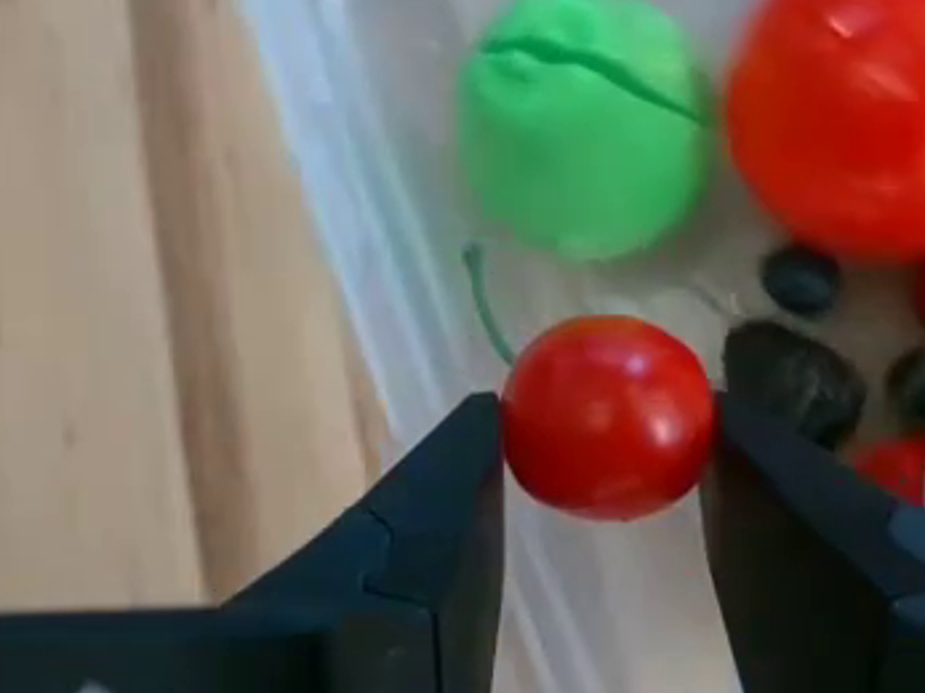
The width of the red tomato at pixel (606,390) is 2.4 cm.
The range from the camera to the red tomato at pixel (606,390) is 9.3 cm.
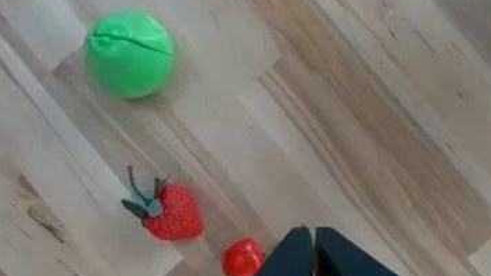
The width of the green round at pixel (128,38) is 4.6 cm.
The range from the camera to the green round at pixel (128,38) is 22.7 cm.
